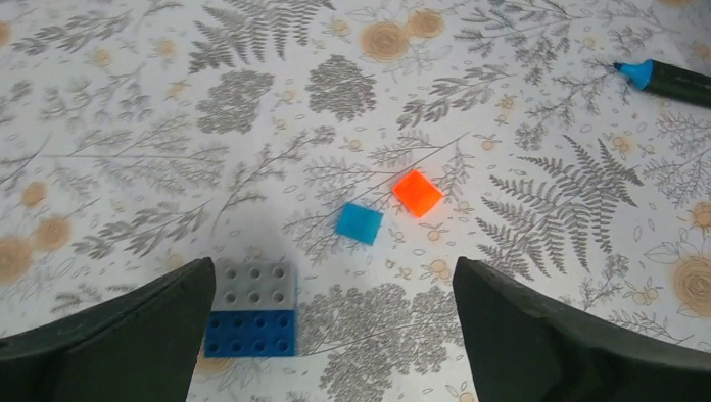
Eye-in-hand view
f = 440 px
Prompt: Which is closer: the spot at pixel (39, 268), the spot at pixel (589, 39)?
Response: Between the spot at pixel (39, 268) and the spot at pixel (589, 39), the one closer to the camera is the spot at pixel (39, 268).

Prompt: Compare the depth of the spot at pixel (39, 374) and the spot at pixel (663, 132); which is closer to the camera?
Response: Of the spot at pixel (39, 374) and the spot at pixel (663, 132), the lower depth value goes to the spot at pixel (39, 374).

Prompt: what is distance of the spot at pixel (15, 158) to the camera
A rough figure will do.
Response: The spot at pixel (15, 158) lies at roughly 0.36 m from the camera.

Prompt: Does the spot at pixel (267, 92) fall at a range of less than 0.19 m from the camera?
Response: No

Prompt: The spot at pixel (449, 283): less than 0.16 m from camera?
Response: No

